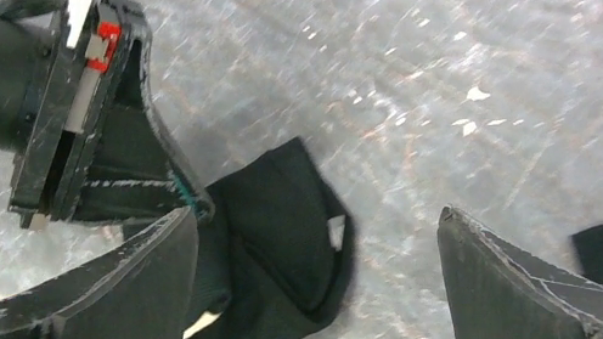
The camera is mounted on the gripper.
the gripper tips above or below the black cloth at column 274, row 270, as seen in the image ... Above.
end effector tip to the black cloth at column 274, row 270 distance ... 5.9 in.
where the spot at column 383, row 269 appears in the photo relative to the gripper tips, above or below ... Below.
